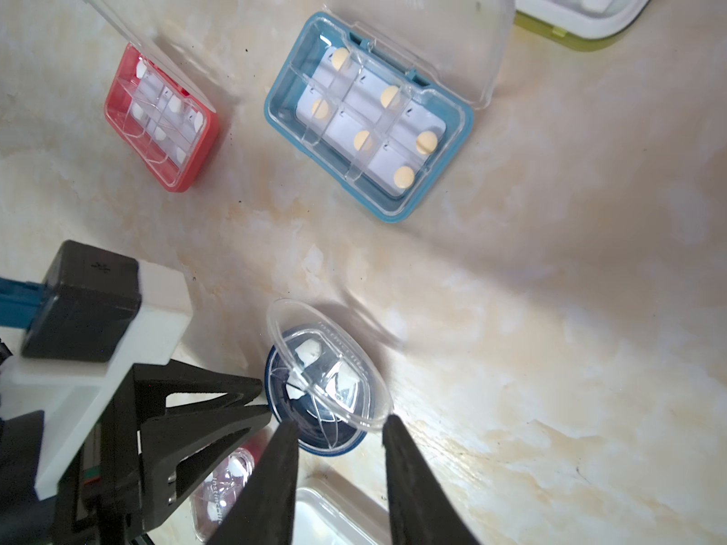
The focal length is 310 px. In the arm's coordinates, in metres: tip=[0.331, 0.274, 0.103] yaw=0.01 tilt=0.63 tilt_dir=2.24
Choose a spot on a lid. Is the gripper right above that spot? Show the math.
Lid: at (446, 38)
Spot straight below the gripper: (407, 361)
Offset right in the image ≈ 0.022 m
Offset up in the image ≈ 0.168 m
Image right, in the arm's axes = (cos(yaw), sin(yaw)) = (cos(0.01), sin(0.01)) = (1.000, 0.010)
Image up, in the arm's axes = (-sin(yaw), cos(yaw)) = (-0.010, 1.000)
Move = offset right × image right + offset up × image up = 0.022 × (1.000, 0.010) + 0.168 × (-0.010, 1.000) = (0.020, 0.168) m
New position = tip + move = (0.331, 0.274) + (0.020, 0.168) = (0.351, 0.442) m
Length of the move = √(0.020² + 0.168²) = 0.169 m
Lined up (within 0.02 m)? 0.169 ≥ 0.02, so no
